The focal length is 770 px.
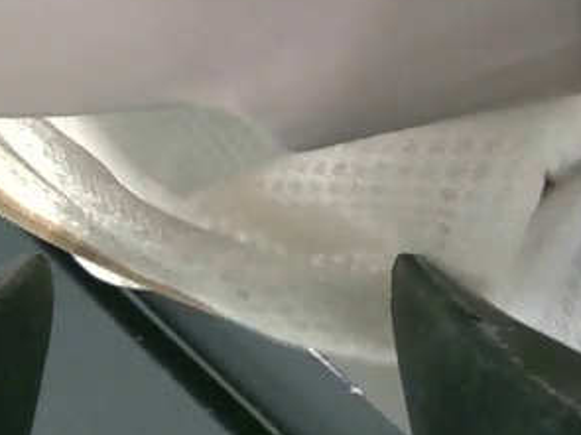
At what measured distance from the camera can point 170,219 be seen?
0.478ft

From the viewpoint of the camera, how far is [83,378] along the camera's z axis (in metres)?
0.29

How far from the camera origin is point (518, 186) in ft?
0.45

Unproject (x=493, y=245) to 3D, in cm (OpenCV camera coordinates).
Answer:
(3.6, 0.5, 14.1)

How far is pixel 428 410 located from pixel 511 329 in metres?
0.03

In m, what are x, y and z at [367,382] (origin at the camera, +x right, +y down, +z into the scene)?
(0.023, 0.049, 0.238)

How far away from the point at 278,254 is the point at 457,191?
0.115ft

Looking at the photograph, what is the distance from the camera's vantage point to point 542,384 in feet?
0.29

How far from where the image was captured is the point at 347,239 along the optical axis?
0.478 ft

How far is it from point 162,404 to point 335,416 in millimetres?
62

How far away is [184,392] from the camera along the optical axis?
26.8 centimetres

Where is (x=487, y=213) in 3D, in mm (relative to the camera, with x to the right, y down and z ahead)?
(34, -1, 138)

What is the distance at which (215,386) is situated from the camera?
27.1 cm

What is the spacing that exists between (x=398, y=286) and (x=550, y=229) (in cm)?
3.8

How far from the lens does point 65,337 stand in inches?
11.42

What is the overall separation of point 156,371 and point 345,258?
145mm

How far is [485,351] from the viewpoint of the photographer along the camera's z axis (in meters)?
0.10

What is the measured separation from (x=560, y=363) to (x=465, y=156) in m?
0.05
